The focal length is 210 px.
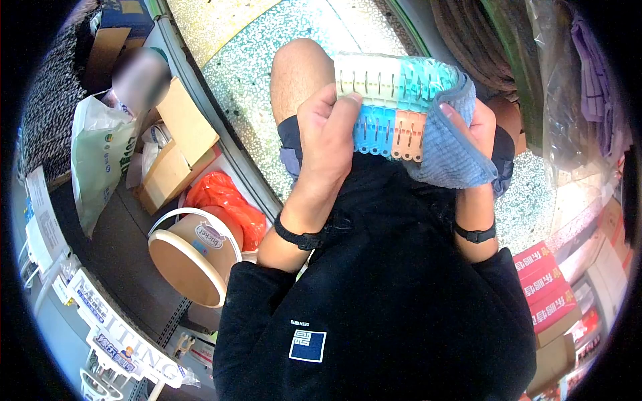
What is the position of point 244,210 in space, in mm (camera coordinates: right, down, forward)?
(-296, 48, 718)

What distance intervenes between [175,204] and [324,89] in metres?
0.73

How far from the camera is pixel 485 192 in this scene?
0.21 metres

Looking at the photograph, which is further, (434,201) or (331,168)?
(434,201)

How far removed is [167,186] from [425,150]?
73.7cm

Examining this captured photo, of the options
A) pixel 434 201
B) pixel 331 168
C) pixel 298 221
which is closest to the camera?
pixel 331 168

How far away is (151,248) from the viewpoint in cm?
60.2

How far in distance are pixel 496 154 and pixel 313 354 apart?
0.50m

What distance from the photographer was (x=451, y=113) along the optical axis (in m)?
0.15

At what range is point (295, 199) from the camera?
0.828 ft

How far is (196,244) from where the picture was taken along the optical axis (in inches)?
20.91

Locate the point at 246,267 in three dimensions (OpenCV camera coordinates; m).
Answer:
(-0.130, 0.114, 0.308)

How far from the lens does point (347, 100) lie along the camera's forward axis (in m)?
0.18

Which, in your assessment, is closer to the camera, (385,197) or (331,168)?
(331,168)

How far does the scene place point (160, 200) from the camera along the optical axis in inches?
22.91

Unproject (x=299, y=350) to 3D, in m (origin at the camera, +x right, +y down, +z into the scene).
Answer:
(-0.029, 0.173, 0.184)

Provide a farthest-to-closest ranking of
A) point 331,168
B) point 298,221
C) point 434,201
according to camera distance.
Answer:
1. point 434,201
2. point 298,221
3. point 331,168

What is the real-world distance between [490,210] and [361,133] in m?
0.23

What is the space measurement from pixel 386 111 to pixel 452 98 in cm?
7.3

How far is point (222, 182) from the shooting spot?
68.5 cm

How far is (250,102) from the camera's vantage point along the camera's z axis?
2.311ft

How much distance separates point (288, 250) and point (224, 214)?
53.3cm
